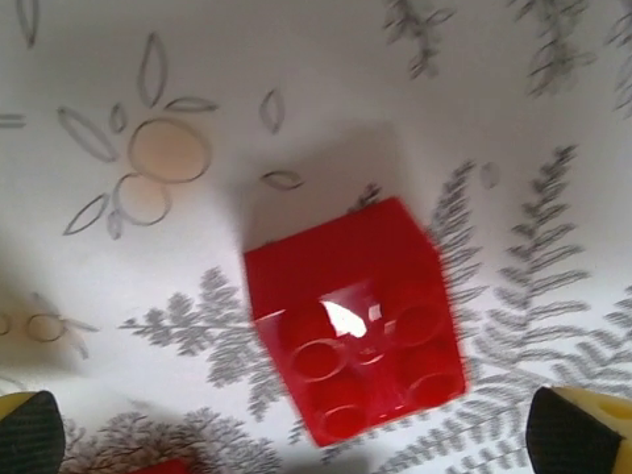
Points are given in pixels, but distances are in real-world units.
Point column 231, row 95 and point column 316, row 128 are 15 mm apart.
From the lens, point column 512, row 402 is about 134 mm away.
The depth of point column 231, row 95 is 80 mm.
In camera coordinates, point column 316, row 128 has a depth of 86 mm.
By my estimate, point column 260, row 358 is 109 mm from the camera.
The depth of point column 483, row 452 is 143 mm.
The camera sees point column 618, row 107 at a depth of 96 mm.
